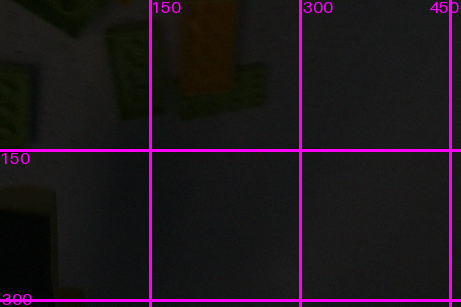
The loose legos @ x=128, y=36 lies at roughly 11 in from the camera.
